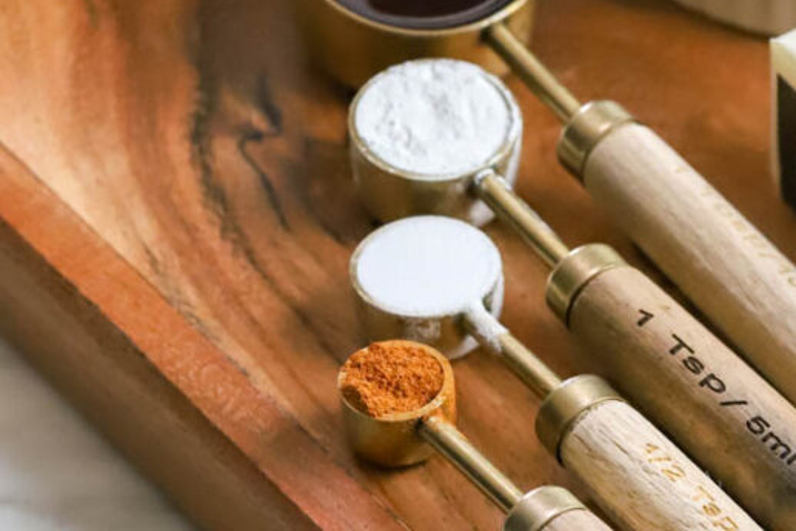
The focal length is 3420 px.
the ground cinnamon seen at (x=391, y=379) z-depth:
48.1 cm.
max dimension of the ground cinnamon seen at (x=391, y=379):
1.5 cm.
